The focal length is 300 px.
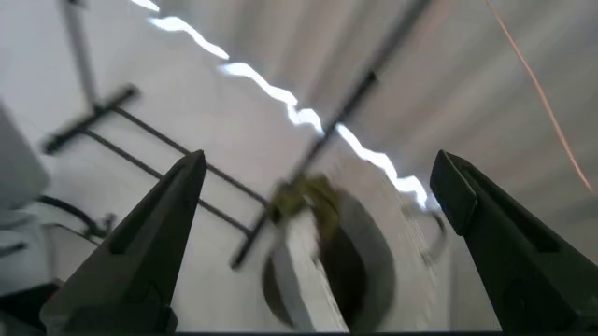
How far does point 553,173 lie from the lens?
1.18 m

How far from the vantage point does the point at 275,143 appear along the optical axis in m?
1.36

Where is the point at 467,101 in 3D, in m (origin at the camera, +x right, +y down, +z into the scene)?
(0.649, -0.257, 1.152)

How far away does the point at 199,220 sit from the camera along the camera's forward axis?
105.2 cm

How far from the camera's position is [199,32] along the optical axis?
1.45m

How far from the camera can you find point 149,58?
4.389 feet

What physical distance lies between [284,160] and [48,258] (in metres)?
0.87

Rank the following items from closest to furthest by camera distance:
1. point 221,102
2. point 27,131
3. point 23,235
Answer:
point 23,235 → point 27,131 → point 221,102

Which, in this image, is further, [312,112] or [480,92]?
[312,112]

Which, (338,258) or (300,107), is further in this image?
(300,107)

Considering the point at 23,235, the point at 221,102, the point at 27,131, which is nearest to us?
the point at 23,235

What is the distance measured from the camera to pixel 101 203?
3.165ft

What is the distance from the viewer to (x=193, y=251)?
99.3 centimetres

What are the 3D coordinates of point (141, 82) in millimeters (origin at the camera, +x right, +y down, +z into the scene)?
(-663, -361, 1261)

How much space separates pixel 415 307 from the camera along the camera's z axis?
0.76 meters

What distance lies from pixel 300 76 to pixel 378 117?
40.5 centimetres

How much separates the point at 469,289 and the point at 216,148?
124.6 centimetres

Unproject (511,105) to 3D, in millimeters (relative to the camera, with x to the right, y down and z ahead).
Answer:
(770, -228, 1082)

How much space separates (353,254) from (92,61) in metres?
1.28

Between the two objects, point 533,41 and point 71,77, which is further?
point 71,77

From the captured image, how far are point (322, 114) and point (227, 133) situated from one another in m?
0.47

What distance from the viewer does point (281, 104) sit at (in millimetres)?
1487

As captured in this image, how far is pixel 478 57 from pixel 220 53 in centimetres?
109.9
